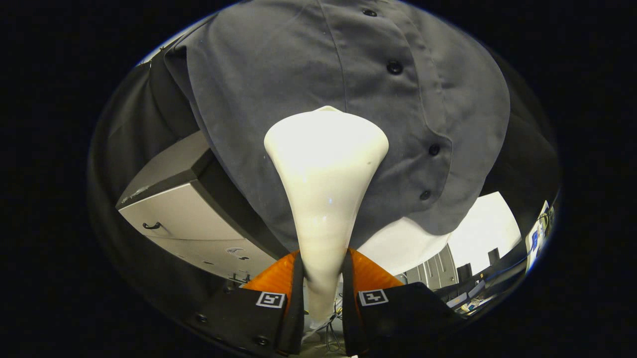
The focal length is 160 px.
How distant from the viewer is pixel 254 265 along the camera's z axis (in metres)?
0.41

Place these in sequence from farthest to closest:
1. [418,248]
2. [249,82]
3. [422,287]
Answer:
[418,248] > [249,82] > [422,287]

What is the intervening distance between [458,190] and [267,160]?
0.27 metres

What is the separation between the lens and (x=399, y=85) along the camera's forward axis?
108 mm

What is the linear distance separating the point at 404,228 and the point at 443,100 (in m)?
0.23

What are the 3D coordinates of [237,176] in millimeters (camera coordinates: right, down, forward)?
(-86, -10, 148)

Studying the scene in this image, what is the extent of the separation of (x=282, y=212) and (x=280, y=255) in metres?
0.25

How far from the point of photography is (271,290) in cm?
7.3

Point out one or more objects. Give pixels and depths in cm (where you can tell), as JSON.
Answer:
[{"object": "pale cabinet", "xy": [184, 219]}, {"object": "grey shirt", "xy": [308, 64], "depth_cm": 9.7}, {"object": "garment steamer", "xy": [326, 164], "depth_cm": 11.6}]

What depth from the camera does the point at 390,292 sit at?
6.1cm

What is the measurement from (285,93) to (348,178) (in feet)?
0.32

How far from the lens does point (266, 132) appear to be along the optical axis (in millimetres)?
136

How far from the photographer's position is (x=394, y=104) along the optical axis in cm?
12.2

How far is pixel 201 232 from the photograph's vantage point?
0.23 metres

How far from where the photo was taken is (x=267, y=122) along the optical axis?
13.0 cm

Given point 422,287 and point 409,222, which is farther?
point 409,222

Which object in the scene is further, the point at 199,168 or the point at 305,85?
the point at 199,168

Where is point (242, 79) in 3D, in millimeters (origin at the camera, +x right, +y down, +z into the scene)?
(-70, -108, 100)
